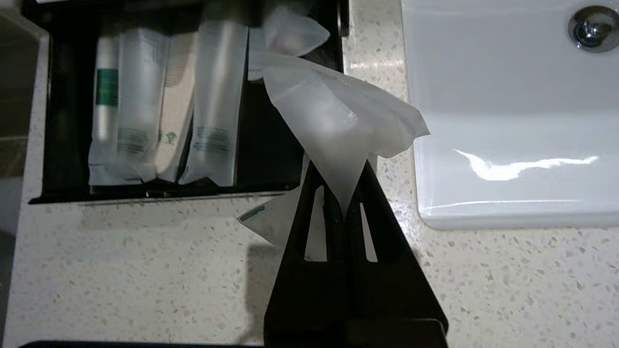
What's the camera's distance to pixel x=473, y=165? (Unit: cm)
30.1 cm
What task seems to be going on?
Handling a packaged toiletry item by a tray
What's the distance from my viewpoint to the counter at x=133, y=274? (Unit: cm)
25.4 cm
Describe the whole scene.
A black gripper reaches in from the bottom, holding a translucent frosted packet over a pale speckled countertop. At the upper left is a black tray with several wrapped items, some with green markings. A white sink with a shiny metal drain is at the upper right.
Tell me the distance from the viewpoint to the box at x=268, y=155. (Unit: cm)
24.2 cm
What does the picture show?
A black gripper holds a frosted plastic packet above a speckled counter, next to a black tray of similar packets and a white sink.
